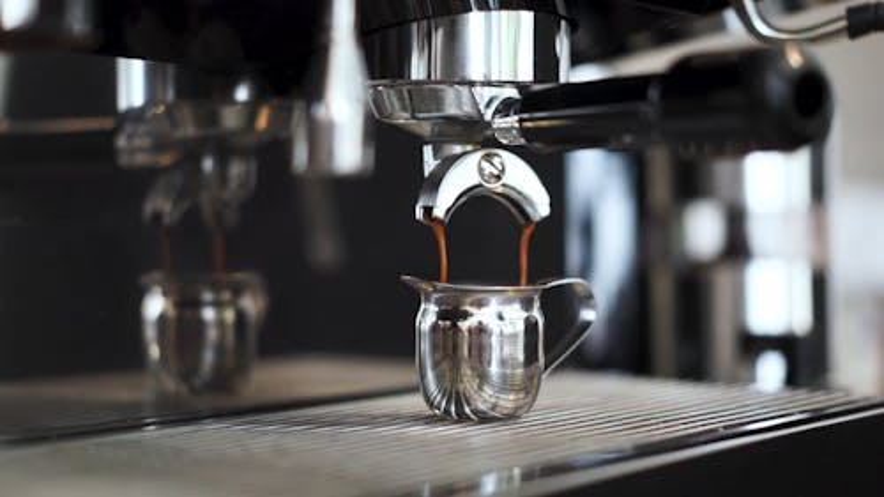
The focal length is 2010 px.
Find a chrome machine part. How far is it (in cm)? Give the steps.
Position in the image: (462, 69)
Endpoints: (370, 94), (568, 39)
Apparent span = sqrt((568 - 370)**2 + (94 - 39)**2) = 205 px
Physical span ~ 8.6 cm
Depth = focal length * physical span / apparent span = 2010 * 8.6 / 205 = 84.3 cm
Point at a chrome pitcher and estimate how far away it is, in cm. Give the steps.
Position in the image: (488, 345)
Endpoints: (418, 368), (594, 310)
Apparent span = sqrt((594 - 418)**2 + (368 - 310)**2) = 185 px
Physical span ~ 7.9 cm
Depth = focal length * physical span / apparent span = 2010 * 7.9 / 185 = 85.8 cm
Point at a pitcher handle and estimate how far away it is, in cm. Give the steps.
Position in the image: (579, 322)
Endpoints: (545, 375), (582, 280)
Apparent span = sqrt((582 - 545)**2 + (375 - 280)**2) = 102 px
Physical span ~ 4.6 cm
Depth = focal length * physical span / apparent span = 2010 * 4.6 / 102 = 90.6 cm
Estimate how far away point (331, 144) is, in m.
1.130
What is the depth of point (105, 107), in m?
0.970
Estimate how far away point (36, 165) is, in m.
0.961
